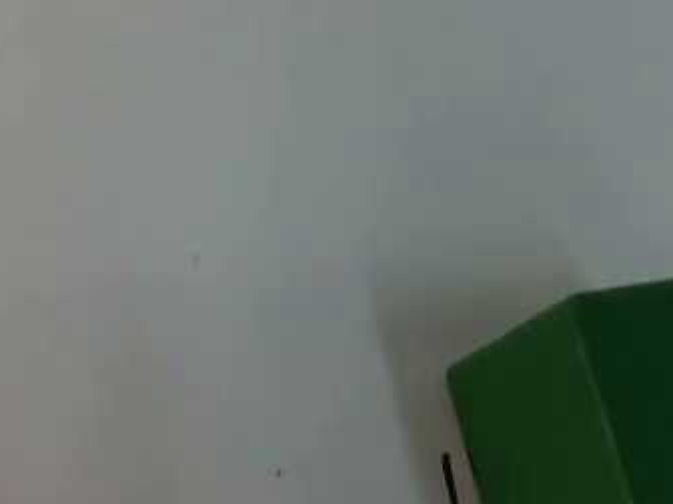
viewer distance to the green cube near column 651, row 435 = 0.206 m.
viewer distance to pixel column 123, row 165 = 0.247 m.
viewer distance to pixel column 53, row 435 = 0.222 m.
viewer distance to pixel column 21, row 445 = 0.220 m.
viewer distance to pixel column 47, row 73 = 0.248 m.
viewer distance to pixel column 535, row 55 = 0.298 m.
